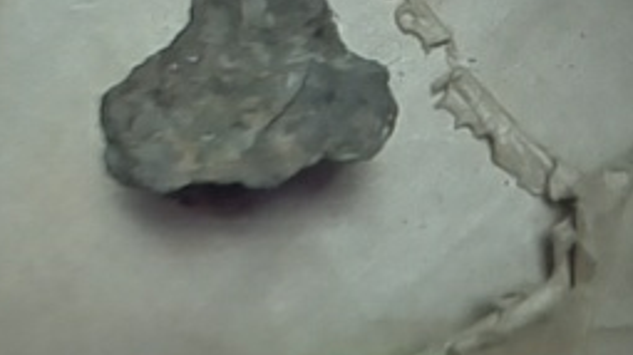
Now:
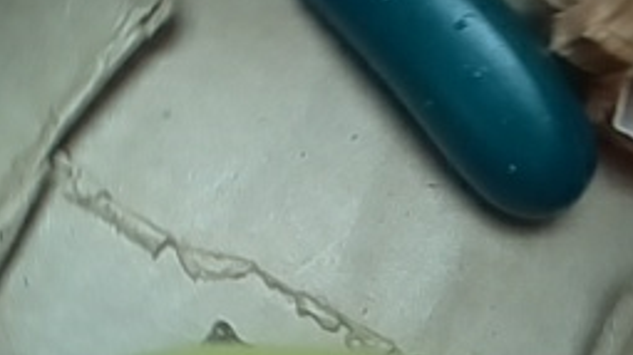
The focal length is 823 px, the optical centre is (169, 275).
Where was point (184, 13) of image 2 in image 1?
out of view
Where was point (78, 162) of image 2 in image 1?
out of view
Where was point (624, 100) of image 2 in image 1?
out of view
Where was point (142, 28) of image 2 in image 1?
out of view
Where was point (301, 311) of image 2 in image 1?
out of view
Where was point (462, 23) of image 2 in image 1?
out of view
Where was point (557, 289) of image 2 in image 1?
out of view
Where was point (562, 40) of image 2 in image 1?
out of view
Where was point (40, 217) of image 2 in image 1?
out of view
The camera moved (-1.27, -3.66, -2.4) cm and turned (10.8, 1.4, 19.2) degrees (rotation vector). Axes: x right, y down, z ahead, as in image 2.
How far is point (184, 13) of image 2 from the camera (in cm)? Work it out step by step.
Same point in image 1: out of view, so can't triangulate
Depth ≈ 16.3 cm
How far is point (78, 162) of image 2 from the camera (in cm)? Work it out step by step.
Same point in image 1: out of view, so can't triangulate
Depth ≈ 15.9 cm
